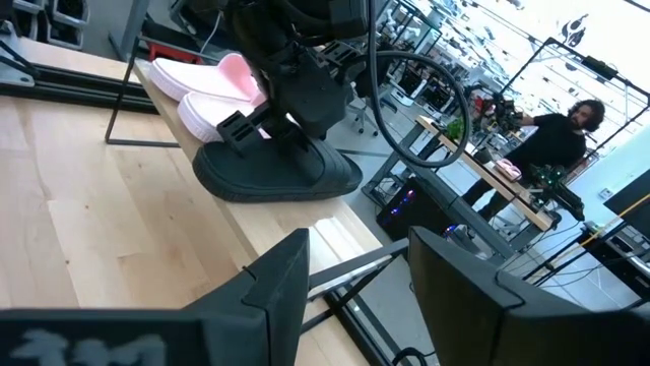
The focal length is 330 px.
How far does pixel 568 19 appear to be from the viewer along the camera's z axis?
319.6 cm

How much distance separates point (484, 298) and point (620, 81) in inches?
133.33

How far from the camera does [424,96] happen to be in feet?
15.666

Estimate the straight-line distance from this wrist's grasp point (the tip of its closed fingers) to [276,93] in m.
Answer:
0.243

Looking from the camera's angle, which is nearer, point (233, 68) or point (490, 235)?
point (233, 68)

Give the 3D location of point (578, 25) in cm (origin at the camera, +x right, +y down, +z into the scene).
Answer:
(242.7, -152.0, 311.3)

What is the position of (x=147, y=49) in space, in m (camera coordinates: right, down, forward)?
(-1.260, -0.951, 2.291)

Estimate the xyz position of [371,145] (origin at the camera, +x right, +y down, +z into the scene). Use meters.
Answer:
(0.564, -0.476, 4.096)

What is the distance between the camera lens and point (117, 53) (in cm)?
234.8

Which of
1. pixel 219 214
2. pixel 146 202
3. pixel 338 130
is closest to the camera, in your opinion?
pixel 146 202

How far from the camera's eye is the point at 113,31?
8.376 feet

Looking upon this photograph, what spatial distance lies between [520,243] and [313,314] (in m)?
2.363

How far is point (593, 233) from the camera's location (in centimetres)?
215.4

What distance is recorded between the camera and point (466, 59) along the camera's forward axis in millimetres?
4083

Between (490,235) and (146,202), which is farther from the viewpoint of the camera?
(490,235)

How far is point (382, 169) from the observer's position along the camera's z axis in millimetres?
3021

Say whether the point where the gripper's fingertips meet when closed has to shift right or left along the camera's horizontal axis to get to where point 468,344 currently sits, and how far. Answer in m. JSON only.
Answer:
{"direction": "right", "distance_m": 0.020}

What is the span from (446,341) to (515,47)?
14.825 feet

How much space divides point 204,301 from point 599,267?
3.033m

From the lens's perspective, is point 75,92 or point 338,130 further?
point 338,130

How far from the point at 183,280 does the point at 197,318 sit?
42.1 centimetres

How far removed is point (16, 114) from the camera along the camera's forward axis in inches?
17.66

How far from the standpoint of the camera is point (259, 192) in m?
0.344

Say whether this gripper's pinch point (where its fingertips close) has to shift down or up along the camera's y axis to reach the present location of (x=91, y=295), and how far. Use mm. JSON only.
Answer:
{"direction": "down", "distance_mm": 97}

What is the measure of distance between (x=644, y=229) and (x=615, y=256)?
0.232 m

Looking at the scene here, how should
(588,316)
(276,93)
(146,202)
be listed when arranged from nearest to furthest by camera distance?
(588,316) < (276,93) < (146,202)

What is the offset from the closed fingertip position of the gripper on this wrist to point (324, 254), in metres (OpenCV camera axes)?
(-0.012, 0.058, 0.248)
